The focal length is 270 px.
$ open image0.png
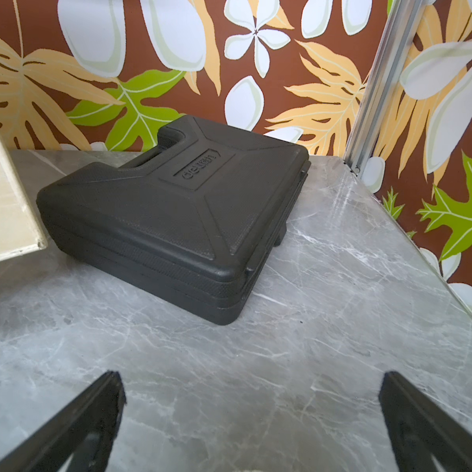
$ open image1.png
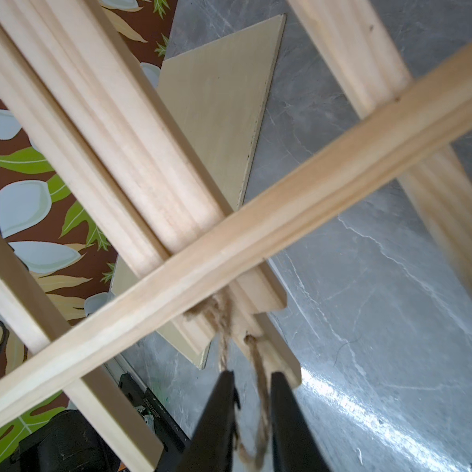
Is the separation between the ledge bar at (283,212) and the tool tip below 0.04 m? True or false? false
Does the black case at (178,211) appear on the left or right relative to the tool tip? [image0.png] left
